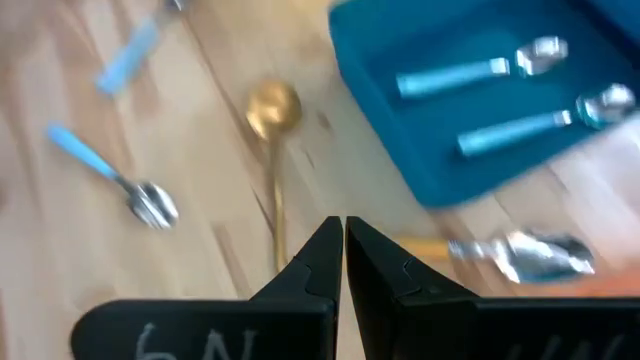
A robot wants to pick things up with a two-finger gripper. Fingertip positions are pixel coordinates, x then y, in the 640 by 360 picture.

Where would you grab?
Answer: [[239, 129], [312, 103]]

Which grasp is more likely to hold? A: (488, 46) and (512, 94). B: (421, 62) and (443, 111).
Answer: B

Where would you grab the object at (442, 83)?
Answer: [[420, 60], [449, 111]]

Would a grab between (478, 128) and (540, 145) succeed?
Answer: No

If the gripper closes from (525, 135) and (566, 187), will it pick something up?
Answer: No

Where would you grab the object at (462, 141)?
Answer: [[491, 125], [508, 154]]

